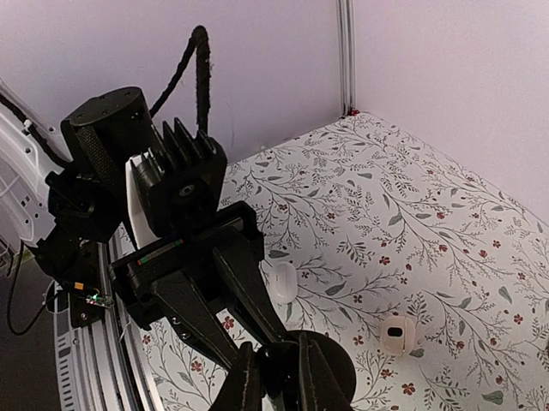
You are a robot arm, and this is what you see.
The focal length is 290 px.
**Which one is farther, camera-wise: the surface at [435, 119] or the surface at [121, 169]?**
the surface at [435, 119]

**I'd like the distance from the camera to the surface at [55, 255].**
35.6 cm

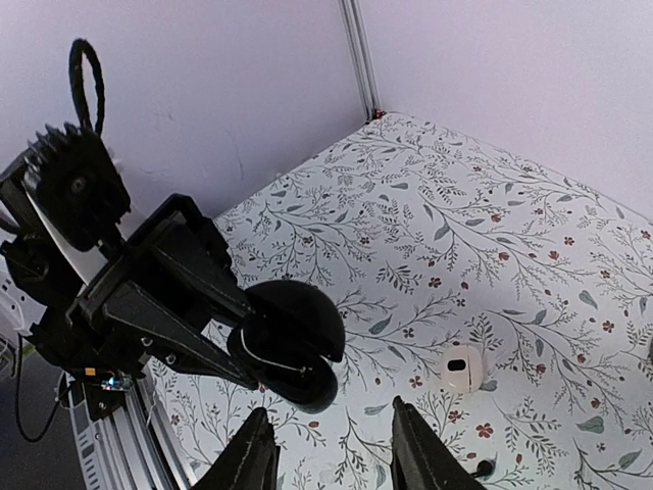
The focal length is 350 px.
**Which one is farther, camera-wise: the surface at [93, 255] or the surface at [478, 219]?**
the surface at [478, 219]

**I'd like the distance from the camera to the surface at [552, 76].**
41.4 cm

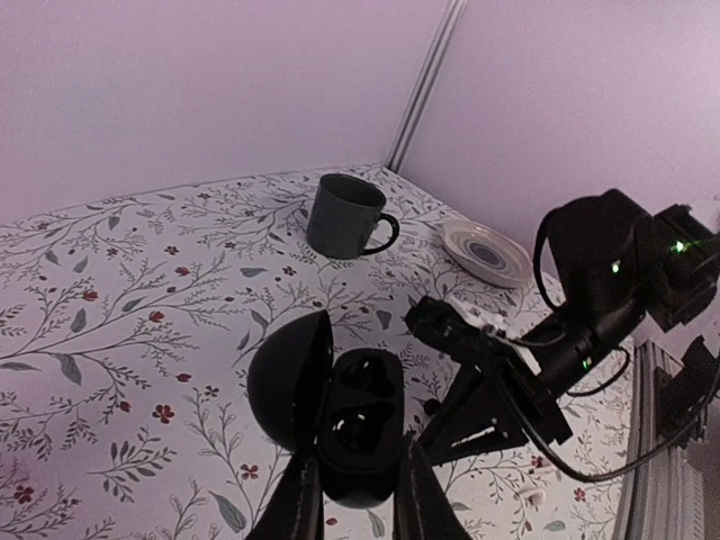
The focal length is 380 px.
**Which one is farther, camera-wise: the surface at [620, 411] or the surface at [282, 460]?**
the surface at [620, 411]

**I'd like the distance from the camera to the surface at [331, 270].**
48.2 cm

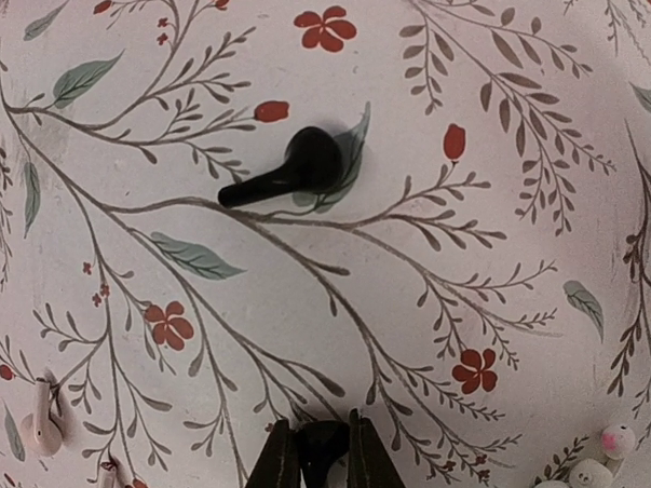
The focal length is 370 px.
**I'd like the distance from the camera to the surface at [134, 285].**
9.9 cm

